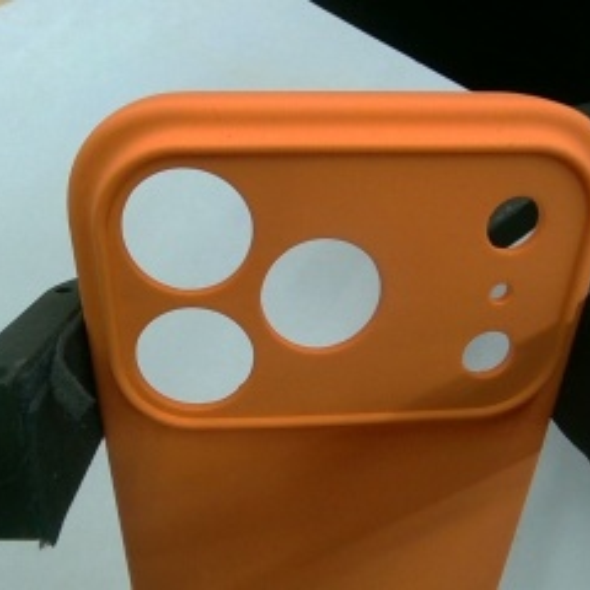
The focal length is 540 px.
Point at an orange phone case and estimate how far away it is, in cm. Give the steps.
Location: (338, 480)
Edge pixels: (92, 341), (571, 341)
Apparent size = 571 - 92 = 479 px
True size ~ 7.0 cm
Distance from the camera = focal length * true size / apparent size = 540 * 7.0 / 479 = 7.9 cm
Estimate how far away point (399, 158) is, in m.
0.069
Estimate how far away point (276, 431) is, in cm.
8.1
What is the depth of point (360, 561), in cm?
9.9
